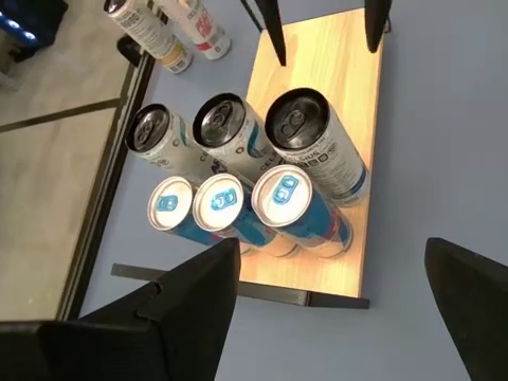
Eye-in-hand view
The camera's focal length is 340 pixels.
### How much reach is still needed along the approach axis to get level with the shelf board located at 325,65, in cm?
39.2 cm

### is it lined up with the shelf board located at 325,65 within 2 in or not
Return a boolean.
false

